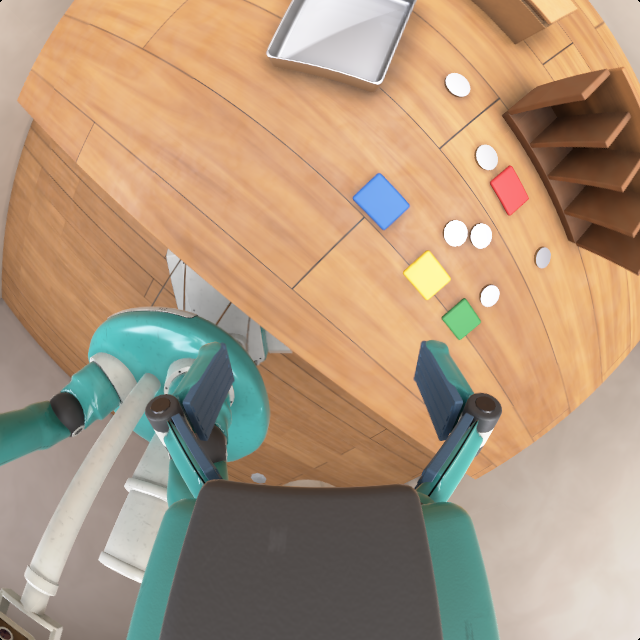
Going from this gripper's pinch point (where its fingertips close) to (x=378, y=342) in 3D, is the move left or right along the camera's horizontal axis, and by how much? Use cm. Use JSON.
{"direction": "right", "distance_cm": 9.0}

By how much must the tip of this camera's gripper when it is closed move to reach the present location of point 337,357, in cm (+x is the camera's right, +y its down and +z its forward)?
(2.6, 3.9, 29.7)

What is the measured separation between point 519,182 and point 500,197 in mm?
43

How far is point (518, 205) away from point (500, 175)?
53 millimetres

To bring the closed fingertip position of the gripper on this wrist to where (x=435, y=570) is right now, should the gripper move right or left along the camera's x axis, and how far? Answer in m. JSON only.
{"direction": "right", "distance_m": 0.020}

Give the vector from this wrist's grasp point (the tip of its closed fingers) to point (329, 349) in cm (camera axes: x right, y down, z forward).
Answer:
(1.3, 2.5, 29.0)

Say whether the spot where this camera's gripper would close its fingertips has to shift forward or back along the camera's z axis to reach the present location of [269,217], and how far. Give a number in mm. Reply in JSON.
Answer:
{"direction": "forward", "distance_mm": 197}

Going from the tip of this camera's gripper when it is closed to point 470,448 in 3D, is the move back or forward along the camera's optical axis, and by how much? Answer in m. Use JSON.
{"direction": "back", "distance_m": 0.059}

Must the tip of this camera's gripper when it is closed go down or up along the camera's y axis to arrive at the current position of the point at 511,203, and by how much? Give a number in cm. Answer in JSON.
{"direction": "up", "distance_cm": 18.6}

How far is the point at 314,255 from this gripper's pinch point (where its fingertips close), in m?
0.245

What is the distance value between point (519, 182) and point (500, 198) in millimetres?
44

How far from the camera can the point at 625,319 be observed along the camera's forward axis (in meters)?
0.373

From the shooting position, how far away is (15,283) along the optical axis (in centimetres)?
121.1

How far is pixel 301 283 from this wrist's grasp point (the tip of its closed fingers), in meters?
0.251

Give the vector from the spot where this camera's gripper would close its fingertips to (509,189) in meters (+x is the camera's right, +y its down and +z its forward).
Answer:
(0.263, -0.203, 0.150)

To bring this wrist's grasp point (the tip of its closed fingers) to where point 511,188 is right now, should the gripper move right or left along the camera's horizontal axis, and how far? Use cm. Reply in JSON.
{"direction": "right", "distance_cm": 26.7}

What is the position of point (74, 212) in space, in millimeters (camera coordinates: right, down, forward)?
(-1394, -610, 1008)

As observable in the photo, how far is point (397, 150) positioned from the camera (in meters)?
0.284

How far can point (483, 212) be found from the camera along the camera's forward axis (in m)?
0.312

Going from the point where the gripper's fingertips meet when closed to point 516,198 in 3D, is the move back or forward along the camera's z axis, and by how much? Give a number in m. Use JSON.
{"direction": "forward", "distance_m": 0.154}
